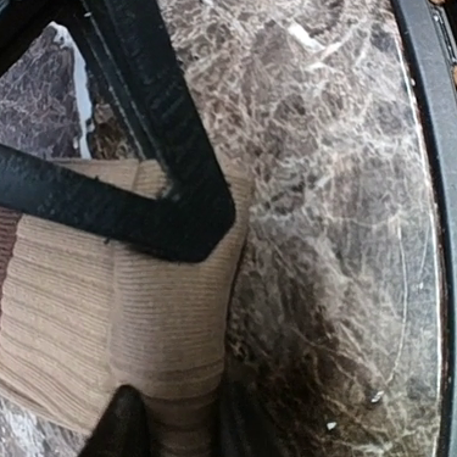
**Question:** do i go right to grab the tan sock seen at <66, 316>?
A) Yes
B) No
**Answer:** B) No

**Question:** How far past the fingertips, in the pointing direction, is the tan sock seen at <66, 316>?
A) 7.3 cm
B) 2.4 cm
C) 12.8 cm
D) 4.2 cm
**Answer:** B) 2.4 cm

